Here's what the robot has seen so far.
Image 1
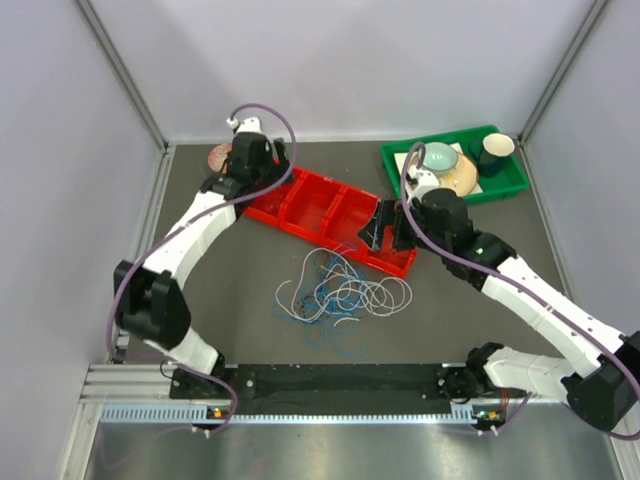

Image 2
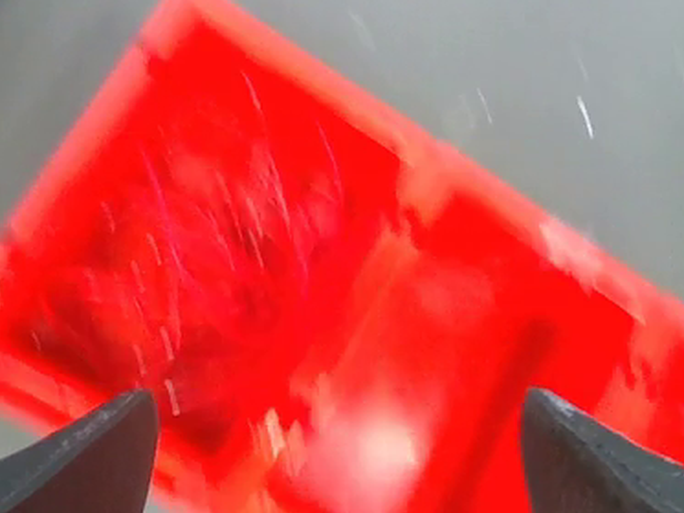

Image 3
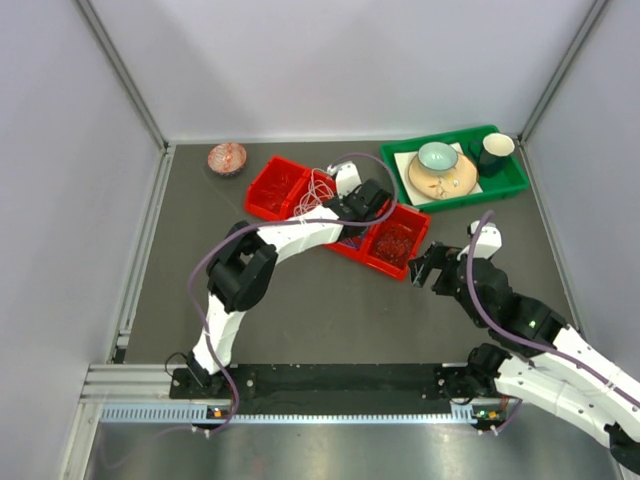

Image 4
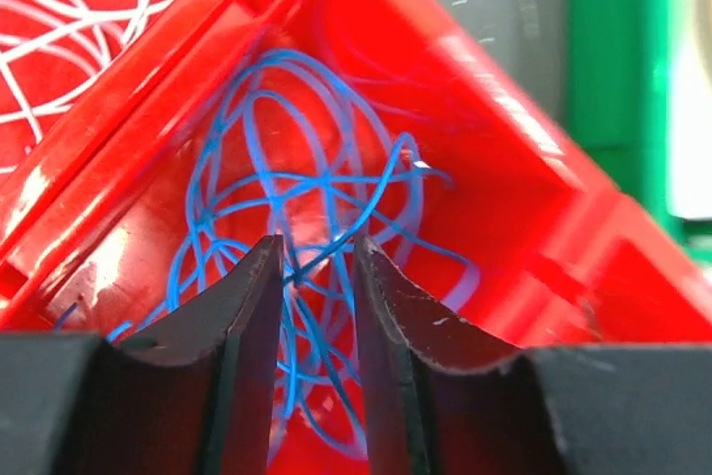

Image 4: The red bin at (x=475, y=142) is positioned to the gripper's right.
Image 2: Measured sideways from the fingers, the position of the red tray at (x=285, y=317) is 2.3 centimetres left.
